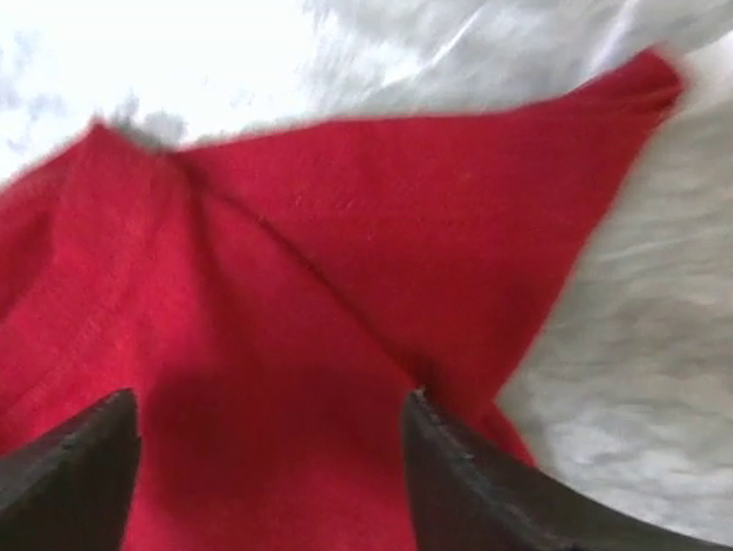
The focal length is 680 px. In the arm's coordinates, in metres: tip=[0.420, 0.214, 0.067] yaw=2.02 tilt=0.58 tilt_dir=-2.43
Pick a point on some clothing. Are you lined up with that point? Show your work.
Clothing: pixel (272, 284)
Where the gripper would land: (281, 383)
Gap right in the picture ≈ -0.003 m
Gap up in the picture ≈ 0.023 m
Picture right, in the arm's axes = (cos(yaw), sin(yaw)) = (cos(2.02), sin(2.02)) = (-0.434, 0.901)
Picture up, in the arm's axes = (-sin(yaw), cos(yaw)) = (-0.901, -0.434)
Move = gap right × picture right + gap up × picture up = -0.003 × (-0.434, 0.901) + 0.023 × (-0.901, -0.434) = (-0.019, -0.013) m
Target = tip + move = (0.420, 0.214) + (-0.019, -0.013) = (0.401, 0.201) m
Distance to move = √((-0.019)² + (-0.013)²) = 0.023 m
Lined up (within 0.02 m)? 0.023 ≥ 0.02, so no
